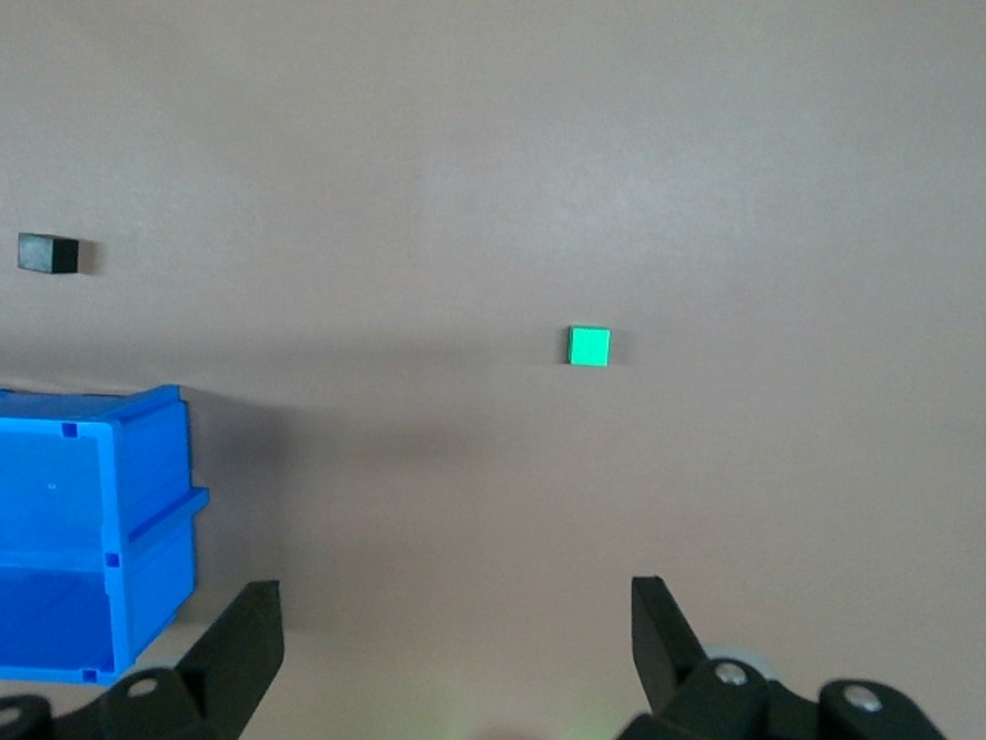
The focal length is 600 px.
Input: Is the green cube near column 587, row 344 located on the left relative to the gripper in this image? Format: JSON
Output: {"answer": false}
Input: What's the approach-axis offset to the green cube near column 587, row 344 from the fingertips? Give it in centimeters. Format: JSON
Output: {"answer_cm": 42.5}
